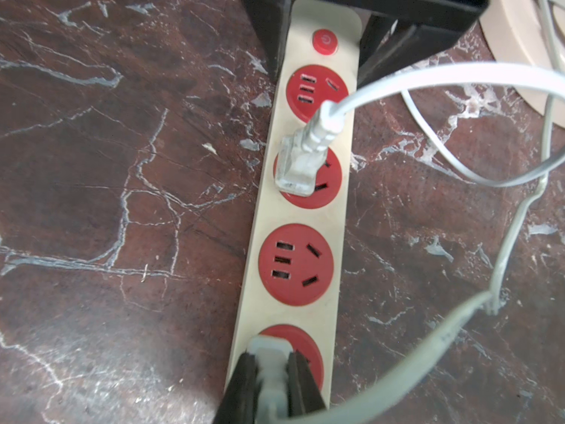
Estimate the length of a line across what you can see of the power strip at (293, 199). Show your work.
Actual size: about 4.7 cm
Edge pixels: (258, 195), (346, 205)
Size in pixels = sqrt((346 - 258)^2 + (205 - 195)^2) = 89 px
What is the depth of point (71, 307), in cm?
13.2
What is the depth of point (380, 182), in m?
0.189
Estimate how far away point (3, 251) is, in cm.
12.9
